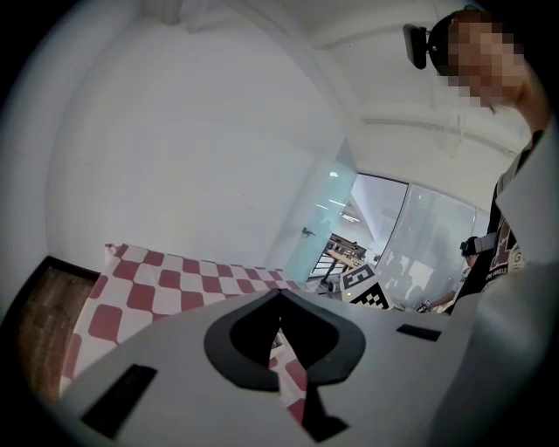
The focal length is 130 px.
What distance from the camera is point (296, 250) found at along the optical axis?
1.697m

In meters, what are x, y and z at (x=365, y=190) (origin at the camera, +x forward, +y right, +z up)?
(2.583, 1.919, 0.751)

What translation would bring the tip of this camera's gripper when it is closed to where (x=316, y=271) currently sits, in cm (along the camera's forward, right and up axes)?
(293.0, 90.0, -108.3)

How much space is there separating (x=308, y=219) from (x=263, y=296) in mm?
1605

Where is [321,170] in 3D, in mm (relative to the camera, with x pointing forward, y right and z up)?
(1552, 538, 680)

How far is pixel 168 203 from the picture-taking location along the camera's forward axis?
0.764m

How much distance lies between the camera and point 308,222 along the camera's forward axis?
65.46 inches

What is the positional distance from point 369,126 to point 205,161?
9.829 ft

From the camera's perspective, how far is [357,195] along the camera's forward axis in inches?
107.90

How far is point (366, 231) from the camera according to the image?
10.461 ft

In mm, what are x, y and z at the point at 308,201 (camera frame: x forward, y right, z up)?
(1584, 363, 286)

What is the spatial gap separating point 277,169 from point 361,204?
2.611 m

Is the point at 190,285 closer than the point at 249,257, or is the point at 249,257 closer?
the point at 190,285

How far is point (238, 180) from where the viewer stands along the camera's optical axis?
40.42 inches

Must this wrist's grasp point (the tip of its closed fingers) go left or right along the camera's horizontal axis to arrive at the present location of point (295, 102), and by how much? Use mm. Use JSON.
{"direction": "right", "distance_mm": 154}

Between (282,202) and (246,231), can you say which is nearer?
(246,231)

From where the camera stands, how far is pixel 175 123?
59.6 centimetres

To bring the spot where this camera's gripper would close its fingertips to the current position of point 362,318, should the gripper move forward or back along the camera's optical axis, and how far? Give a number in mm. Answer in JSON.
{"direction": "back", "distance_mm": 58}

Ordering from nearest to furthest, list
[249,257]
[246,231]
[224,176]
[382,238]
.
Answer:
[224,176]
[246,231]
[249,257]
[382,238]

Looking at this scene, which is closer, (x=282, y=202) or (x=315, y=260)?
(x=282, y=202)

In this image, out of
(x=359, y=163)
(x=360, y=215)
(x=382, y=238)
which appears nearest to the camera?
(x=359, y=163)

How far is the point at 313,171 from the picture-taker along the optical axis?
1479 mm

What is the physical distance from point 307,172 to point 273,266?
4.012ft

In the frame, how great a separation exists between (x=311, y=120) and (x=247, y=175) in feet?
3.173

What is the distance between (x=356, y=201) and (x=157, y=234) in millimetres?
3568

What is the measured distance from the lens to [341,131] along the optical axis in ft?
4.961

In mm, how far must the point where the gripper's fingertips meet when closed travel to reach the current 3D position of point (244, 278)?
494
